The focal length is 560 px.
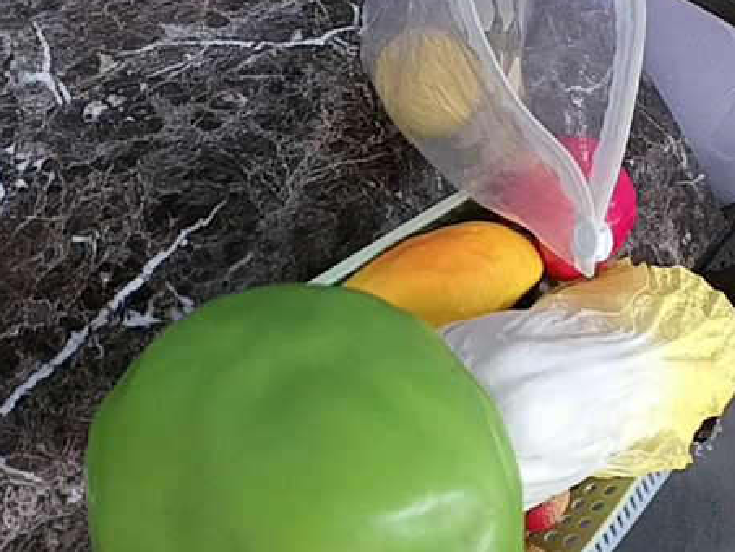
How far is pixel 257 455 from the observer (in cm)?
6.2

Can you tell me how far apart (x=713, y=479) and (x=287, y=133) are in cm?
51.8

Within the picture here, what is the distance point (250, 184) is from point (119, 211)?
8.1 centimetres

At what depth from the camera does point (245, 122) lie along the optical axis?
0.338 meters

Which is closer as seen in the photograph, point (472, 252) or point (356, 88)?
point (472, 252)

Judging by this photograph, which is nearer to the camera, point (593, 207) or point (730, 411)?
point (593, 207)

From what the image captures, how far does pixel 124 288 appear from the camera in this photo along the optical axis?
27.8 centimetres

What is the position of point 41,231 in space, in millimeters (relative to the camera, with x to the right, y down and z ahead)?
(-175, -26, 264)

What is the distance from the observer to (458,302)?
23.8 cm

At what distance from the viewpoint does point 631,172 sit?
20.44 inches

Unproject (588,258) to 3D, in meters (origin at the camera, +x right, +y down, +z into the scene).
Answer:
(0.086, -0.007, 0.207)

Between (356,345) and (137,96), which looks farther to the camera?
(137,96)

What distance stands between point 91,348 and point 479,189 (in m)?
0.216

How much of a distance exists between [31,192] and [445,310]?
8.99 inches

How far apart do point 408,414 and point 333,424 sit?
10mm

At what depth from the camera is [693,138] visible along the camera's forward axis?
66.2cm

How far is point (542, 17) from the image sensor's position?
226 mm

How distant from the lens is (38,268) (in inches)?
10.19

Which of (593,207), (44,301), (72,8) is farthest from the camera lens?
(72,8)

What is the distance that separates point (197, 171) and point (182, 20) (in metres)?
0.117

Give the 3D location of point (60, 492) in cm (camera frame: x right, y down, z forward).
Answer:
(-15.3, 10.9, 23.5)

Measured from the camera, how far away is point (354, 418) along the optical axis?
0.067 meters

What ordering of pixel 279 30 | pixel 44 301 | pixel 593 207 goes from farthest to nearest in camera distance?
pixel 279 30, pixel 44 301, pixel 593 207
